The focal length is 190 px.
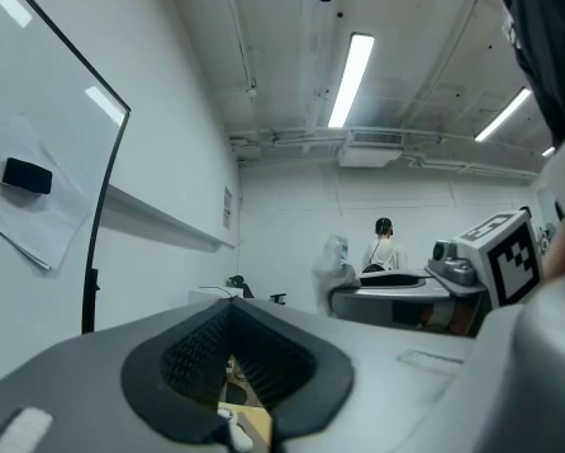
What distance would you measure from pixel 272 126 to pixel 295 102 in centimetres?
59.0

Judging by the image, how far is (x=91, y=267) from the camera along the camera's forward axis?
364mm

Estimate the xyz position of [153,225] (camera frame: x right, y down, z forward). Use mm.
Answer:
(-862, 4, 1102)

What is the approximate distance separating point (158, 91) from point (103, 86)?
68.2cm

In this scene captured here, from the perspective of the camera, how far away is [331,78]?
204.9 cm

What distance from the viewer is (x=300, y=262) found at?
320.6 cm

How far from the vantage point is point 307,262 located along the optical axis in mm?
3208

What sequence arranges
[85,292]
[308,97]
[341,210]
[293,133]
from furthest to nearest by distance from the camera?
[341,210]
[293,133]
[308,97]
[85,292]

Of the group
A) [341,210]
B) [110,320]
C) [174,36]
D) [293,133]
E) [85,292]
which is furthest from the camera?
[341,210]

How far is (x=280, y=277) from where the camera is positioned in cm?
313.4

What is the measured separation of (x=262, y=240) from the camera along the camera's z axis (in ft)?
10.647

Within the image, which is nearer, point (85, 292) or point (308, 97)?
point (85, 292)

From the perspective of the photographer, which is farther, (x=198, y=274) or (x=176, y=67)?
(x=198, y=274)

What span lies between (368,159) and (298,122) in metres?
1.376

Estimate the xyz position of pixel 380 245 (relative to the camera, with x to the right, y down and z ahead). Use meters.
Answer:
(1.065, 0.212, 2.056)

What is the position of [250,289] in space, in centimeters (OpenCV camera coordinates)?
(-50.2, 105.0, 305.4)

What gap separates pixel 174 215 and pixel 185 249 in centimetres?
57.1

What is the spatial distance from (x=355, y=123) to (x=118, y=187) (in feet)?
11.279

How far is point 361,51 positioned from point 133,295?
8.284 ft

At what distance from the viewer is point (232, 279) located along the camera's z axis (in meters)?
2.824

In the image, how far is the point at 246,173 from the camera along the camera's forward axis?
3502 millimetres

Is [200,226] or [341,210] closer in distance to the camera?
[200,226]

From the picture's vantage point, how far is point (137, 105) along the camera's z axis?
67.4 cm
